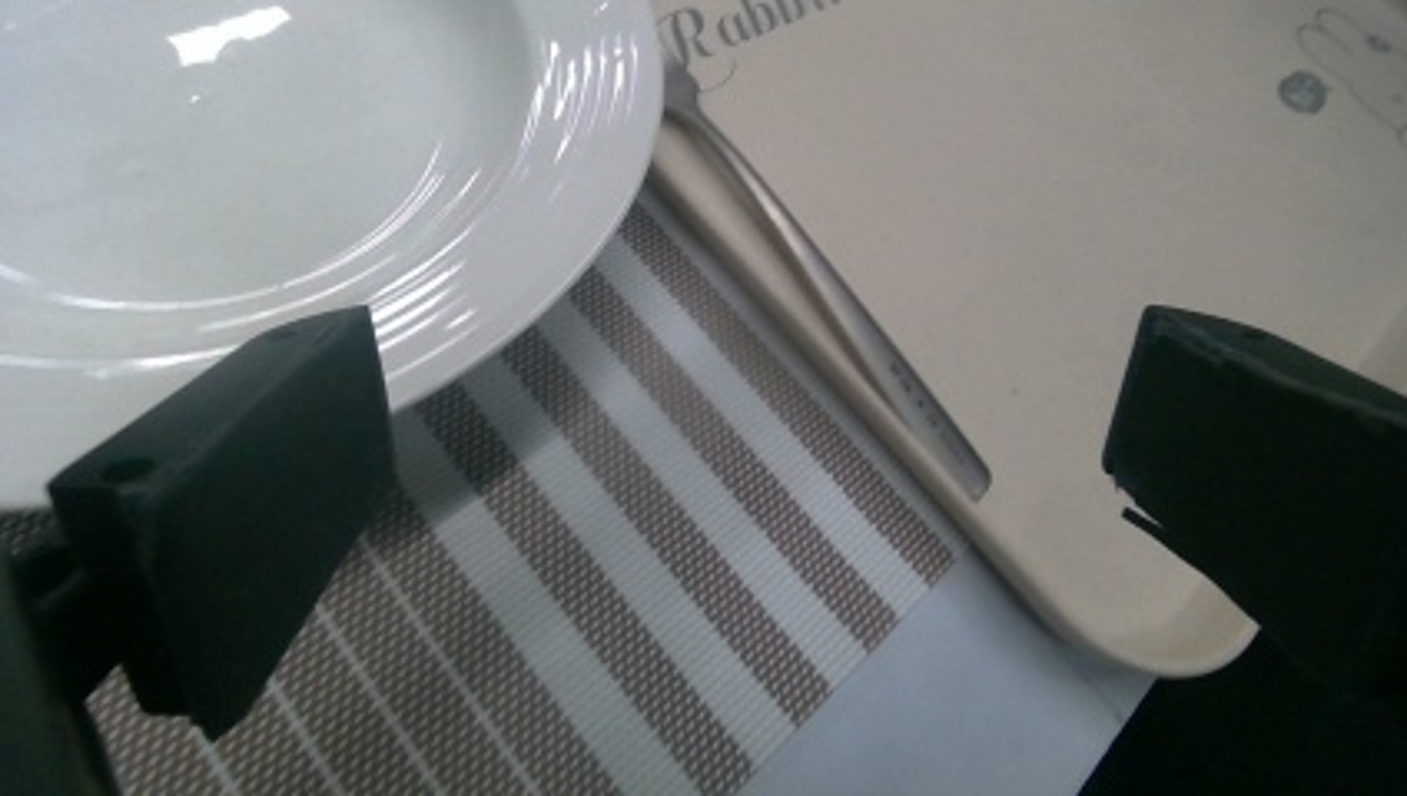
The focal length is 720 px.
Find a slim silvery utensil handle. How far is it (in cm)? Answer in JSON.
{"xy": [877, 356], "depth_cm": 18.5}
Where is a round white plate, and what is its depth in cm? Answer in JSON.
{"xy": [287, 157], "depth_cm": 17.1}
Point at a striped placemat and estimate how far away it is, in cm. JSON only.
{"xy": [652, 545], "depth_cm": 15.7}
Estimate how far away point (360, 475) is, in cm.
8.0
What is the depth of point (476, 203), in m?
0.157
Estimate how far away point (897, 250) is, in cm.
20.6
